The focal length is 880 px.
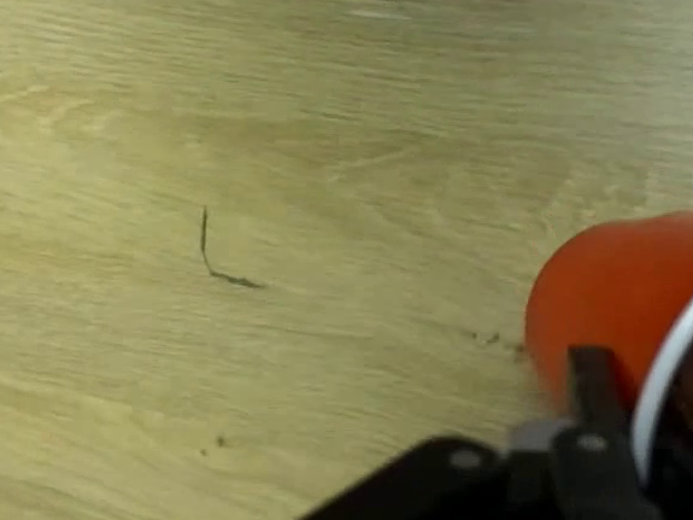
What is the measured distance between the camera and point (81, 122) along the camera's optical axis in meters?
0.375

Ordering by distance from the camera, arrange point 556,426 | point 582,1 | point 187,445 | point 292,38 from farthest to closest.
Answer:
point 187,445
point 292,38
point 582,1
point 556,426

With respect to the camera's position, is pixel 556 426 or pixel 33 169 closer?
pixel 556 426

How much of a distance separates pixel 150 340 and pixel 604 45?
0.707 feet

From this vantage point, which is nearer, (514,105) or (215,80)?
(514,105)

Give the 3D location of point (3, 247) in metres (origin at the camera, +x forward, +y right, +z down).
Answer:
(0.399, -0.147, -0.004)

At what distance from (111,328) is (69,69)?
106 mm

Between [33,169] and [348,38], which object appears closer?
[348,38]

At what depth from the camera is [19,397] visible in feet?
1.334

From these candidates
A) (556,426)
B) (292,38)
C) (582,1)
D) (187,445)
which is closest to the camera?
(556,426)

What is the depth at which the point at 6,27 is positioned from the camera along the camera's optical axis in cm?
38.0

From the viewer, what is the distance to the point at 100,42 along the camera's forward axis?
36.6 cm

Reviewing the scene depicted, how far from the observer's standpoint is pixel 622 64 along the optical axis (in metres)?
0.292

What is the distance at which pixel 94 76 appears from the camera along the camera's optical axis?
369mm

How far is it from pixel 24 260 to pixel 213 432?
0.111m

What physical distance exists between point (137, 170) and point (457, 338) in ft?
0.480

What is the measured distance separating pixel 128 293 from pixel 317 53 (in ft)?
0.423

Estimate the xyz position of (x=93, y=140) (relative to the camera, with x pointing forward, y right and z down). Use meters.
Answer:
(0.374, -0.101, -0.048)

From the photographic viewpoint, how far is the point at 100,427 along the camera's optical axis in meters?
0.393

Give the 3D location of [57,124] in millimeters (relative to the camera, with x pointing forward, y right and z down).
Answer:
(379, -117, -54)

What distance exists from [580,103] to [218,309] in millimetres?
164

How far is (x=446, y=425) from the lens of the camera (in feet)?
1.092

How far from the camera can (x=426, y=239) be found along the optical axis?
327mm
